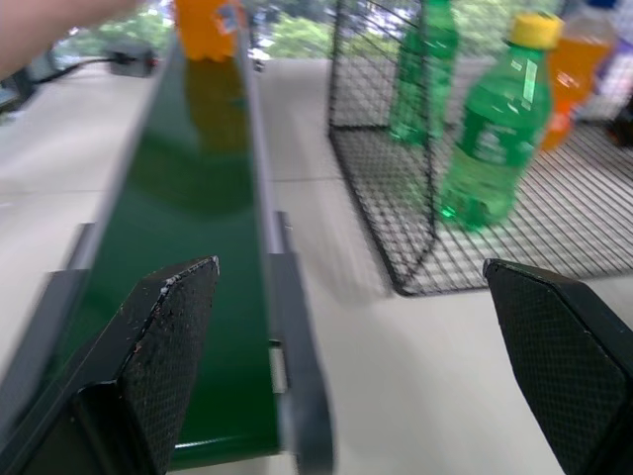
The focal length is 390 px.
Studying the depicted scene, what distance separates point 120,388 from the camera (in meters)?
0.056

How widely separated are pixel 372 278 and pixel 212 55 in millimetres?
321

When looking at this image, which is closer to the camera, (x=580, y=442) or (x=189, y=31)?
(x=580, y=442)

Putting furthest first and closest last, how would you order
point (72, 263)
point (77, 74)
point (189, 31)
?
point (77, 74)
point (189, 31)
point (72, 263)

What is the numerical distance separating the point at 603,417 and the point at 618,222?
35.7 cm

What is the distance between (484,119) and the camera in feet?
0.882

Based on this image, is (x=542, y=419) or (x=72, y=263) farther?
(x=72, y=263)

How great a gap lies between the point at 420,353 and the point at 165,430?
0.185m

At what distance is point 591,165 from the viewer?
0.415m

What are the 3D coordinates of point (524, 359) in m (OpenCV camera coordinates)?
(0.045, 0.026, 0.083)

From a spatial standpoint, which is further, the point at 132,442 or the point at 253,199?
the point at 253,199

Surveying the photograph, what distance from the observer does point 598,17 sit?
1.156 ft

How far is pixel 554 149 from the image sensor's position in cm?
43.9

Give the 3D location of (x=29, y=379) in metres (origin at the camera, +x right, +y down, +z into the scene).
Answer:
(-0.102, 0.050, 0.137)

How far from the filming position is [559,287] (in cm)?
7.3

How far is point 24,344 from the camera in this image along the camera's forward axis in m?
0.152

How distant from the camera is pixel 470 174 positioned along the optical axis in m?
0.294

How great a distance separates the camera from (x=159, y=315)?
6.7 cm

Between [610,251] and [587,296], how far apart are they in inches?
11.78

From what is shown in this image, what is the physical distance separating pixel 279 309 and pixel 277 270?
2.3 centimetres

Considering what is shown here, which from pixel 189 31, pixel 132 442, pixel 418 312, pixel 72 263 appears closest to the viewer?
pixel 132 442

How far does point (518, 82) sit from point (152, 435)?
0.943ft

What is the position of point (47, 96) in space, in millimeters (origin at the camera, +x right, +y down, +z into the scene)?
(-354, -187, 508)
